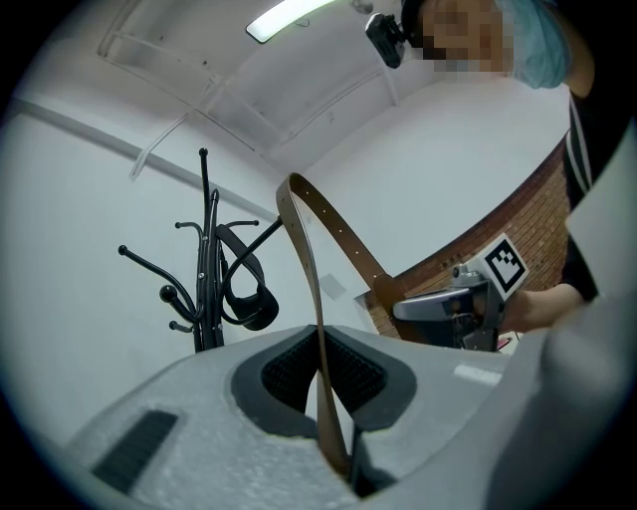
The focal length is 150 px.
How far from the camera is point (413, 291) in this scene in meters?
1.065

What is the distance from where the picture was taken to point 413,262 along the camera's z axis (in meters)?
0.999

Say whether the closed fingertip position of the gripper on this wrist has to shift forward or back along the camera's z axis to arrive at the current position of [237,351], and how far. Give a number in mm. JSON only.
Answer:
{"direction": "back", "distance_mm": 44}

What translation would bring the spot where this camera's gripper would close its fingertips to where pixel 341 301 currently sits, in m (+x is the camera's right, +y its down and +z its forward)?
(0.181, 0.341, 1.074)

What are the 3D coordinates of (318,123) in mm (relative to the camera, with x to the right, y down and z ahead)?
(-7, -1523, 1438)

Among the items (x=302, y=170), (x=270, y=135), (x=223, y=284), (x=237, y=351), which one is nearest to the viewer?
(x=237, y=351)

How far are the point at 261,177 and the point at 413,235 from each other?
137.4 centimetres

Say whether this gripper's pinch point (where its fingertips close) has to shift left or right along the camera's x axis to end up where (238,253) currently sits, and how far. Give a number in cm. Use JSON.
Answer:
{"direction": "left", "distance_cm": 20.7}

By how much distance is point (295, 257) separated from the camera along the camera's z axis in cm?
111.5

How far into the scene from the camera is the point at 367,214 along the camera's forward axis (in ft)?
4.185

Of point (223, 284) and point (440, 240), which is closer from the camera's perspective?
point (223, 284)

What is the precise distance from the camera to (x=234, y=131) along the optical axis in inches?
48.62

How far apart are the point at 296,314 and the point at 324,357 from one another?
0.784m

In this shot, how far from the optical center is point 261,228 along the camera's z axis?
974 mm

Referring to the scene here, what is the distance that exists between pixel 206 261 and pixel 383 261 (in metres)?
1.125

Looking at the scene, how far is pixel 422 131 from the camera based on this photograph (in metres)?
1.113

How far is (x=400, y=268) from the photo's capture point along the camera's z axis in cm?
103.9

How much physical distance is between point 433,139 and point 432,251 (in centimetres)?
113.2

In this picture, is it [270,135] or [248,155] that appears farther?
[270,135]

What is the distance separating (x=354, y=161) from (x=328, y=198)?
20.59 inches

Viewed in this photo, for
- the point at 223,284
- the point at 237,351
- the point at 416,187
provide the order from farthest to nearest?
the point at 416,187 → the point at 223,284 → the point at 237,351

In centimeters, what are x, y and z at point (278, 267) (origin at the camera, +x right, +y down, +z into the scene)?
(-25.1, 9.0, 91.4)

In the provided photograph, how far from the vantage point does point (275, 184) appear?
1.382m

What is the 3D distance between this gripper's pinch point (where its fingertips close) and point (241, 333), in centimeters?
58.2

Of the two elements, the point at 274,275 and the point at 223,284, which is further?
the point at 274,275

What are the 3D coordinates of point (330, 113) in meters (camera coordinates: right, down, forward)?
(0.142, -1.623, 1.367)

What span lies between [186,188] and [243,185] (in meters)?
0.407
